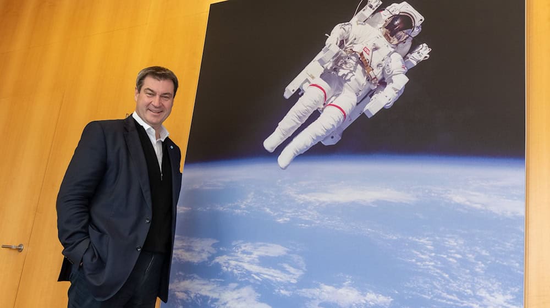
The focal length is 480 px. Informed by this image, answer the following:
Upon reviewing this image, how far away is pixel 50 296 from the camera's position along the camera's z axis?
286 cm

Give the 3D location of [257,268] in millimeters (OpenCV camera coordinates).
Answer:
(-84, 536, 2268)

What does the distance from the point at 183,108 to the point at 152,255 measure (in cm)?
116

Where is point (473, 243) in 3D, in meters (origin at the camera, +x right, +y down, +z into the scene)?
(0.76, 0.34, 1.84)

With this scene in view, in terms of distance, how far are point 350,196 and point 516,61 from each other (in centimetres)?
87

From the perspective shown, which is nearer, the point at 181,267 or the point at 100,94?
the point at 181,267

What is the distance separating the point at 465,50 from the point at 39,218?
2636 mm

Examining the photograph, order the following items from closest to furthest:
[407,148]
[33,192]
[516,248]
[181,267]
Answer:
1. [516,248]
2. [407,148]
3. [181,267]
4. [33,192]

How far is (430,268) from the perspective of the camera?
1896 mm

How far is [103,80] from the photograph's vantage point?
3.16 m

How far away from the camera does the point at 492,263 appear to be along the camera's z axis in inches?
70.3

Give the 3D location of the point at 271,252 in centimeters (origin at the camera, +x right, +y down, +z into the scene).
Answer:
(-2, 46, 226)

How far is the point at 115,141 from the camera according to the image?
1.84 m

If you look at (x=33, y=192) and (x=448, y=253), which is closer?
(x=448, y=253)

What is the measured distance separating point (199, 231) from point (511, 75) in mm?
1619

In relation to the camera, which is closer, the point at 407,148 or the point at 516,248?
the point at 516,248

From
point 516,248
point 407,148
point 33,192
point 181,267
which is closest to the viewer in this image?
point 516,248

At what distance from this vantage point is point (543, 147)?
72.7 inches

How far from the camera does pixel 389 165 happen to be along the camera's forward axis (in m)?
2.08

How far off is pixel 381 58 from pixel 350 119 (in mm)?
326

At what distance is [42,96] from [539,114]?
305 cm

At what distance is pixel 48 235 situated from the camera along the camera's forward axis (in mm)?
2969

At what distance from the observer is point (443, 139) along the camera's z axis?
2.01 m
